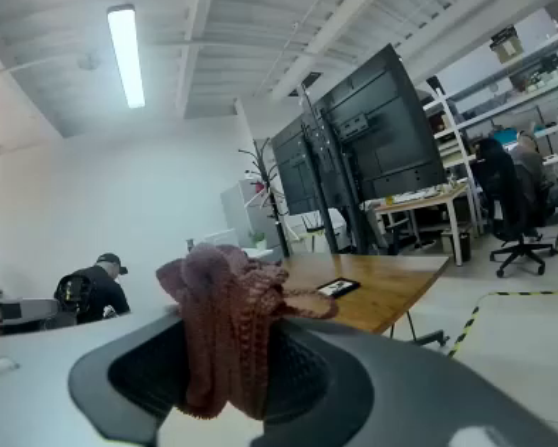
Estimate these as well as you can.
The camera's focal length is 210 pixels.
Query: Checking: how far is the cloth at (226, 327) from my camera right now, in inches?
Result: Depth: 3.5in.
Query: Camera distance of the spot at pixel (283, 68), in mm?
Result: Approximately 2599mm.
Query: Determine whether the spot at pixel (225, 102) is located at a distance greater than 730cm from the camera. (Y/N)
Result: N.
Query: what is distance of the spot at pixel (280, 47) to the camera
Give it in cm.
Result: It's 196.7cm away.
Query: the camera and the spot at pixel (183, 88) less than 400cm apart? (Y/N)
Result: Y.
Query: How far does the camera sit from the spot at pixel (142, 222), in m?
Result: Estimated at 2.276m.
